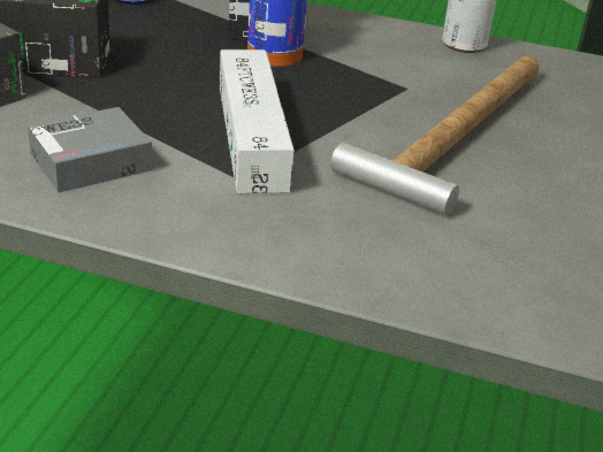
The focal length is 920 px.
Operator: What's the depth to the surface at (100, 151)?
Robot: The camera is 753 mm from the surface at (100, 151).
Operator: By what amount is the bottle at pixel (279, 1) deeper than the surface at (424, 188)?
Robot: Looks like 188 mm.
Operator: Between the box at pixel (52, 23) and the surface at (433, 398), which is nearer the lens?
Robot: the box at pixel (52, 23)
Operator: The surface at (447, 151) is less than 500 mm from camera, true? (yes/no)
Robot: no
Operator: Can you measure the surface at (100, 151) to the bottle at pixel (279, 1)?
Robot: It's about 294 mm.
